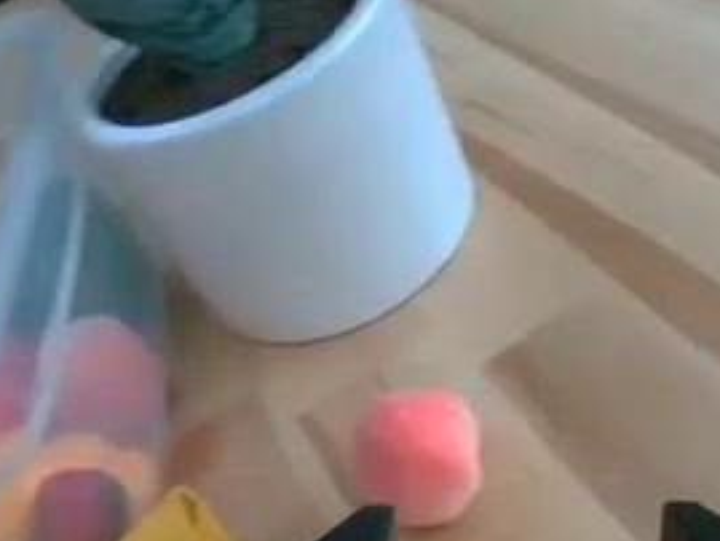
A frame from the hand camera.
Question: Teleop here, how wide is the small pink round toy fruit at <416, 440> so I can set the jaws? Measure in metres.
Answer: 0.029 metres

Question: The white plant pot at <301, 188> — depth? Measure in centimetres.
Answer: 21.6 centimetres

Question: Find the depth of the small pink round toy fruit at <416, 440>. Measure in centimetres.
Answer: 18.9 centimetres

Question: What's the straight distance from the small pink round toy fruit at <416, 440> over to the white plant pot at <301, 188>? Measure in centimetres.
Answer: 7.3 centimetres

